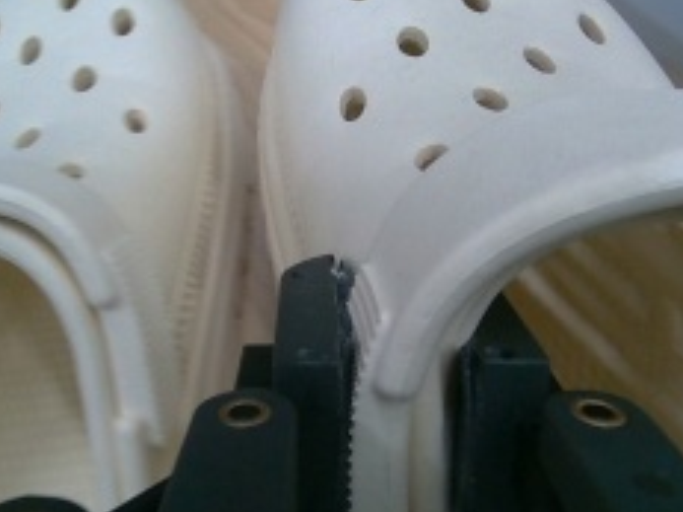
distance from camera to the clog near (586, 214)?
about 73 millimetres
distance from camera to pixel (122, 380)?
about 111 millimetres
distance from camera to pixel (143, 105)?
about 165 millimetres
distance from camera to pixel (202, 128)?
about 179 millimetres
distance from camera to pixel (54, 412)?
about 187 millimetres
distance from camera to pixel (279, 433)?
about 67 millimetres
